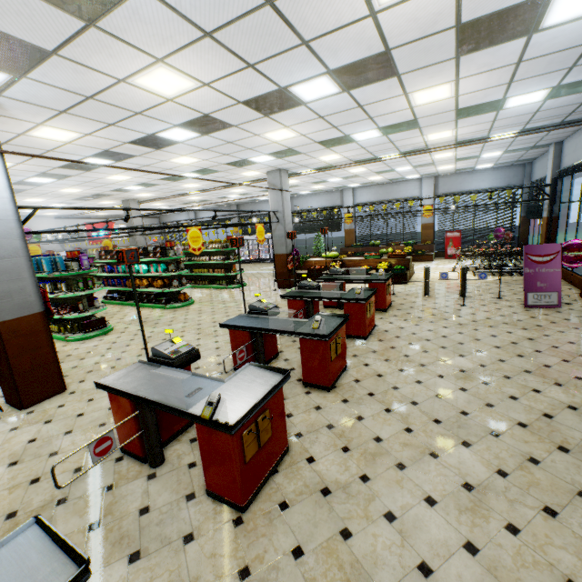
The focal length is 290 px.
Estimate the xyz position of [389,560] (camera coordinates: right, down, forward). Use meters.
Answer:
(0.78, 2.14, 2.31)

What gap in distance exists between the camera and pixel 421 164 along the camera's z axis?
527 inches

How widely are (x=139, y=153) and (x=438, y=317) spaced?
30.6 feet

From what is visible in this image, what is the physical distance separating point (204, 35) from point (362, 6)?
189 cm

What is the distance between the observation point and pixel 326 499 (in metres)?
2.86

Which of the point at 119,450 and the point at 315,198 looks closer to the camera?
the point at 119,450

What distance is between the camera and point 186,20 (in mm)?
3281

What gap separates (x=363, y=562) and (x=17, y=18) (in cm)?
613

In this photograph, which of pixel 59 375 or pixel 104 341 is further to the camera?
pixel 104 341

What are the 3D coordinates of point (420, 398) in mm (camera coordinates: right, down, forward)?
(1927, 1603, 4328)

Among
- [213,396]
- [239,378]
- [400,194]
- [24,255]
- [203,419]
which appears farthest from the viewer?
[400,194]

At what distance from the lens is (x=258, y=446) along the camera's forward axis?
2934 mm

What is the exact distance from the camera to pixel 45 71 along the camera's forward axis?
4.00 meters

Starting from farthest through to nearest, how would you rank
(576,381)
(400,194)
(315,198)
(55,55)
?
(315,198) > (400,194) > (576,381) > (55,55)

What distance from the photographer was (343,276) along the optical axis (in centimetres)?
928

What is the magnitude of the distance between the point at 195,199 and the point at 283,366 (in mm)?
16940

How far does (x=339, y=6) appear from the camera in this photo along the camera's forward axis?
10.7ft

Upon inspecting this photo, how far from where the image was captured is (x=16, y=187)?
11242mm

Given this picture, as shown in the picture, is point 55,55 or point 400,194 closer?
point 55,55

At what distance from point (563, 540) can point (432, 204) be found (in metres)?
18.0

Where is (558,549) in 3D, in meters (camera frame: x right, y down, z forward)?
(2.10, 2.03, 2.29)

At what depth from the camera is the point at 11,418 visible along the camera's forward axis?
4695 mm

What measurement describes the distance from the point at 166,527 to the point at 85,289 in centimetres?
807
